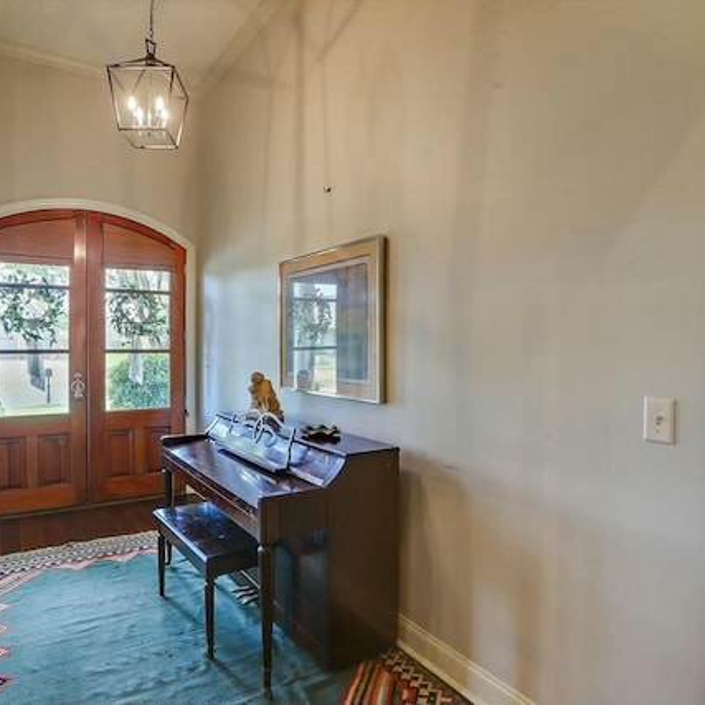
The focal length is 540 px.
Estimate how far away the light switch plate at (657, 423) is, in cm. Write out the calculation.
Opposite edges: (659, 397), (659, 443)
Actual size ≈ 12.9 cm
Size in the image = 443 - 397 = 46 px
Depth = focal length × actual size / size in the image = 540 × 12.9 / 46 = 151.4 cm
